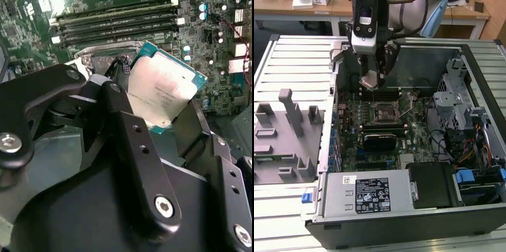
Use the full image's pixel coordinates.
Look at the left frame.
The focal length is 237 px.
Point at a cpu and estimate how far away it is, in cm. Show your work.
Location: (160, 89)
Edge pixels: (130, 71), (185, 106)
Apparent size = sqrt((185 - 130)^2 + (106 - 71)^2) = 65 px
True size ≈ 4.1 cm
Distance = focal length * true size / apparent size = 237 * 4.1 / 65 = 14.9 cm
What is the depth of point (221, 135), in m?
0.30
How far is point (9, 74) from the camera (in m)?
0.30
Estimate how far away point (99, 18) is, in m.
0.28
